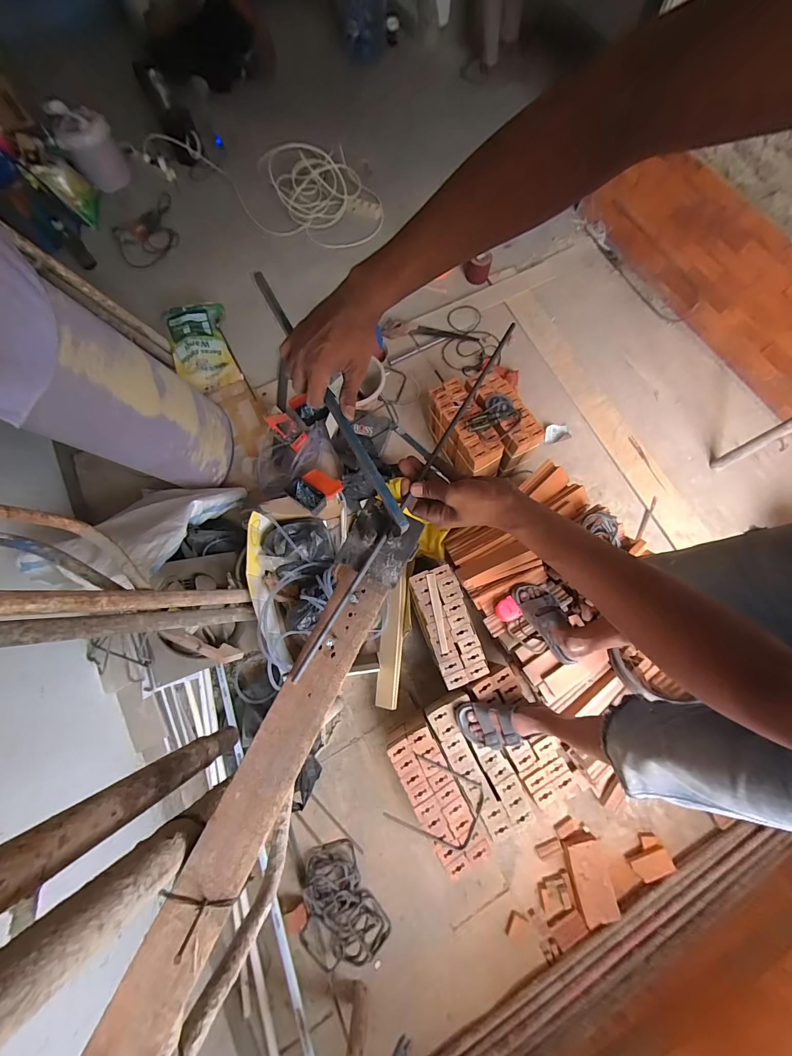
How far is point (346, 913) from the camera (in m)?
1.071
